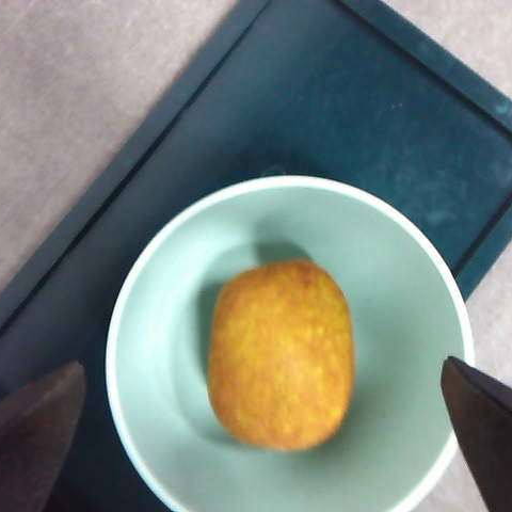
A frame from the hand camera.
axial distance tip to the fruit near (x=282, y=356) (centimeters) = 4.3
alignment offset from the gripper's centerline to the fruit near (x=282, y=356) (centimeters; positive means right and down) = [0.5, 2.2]
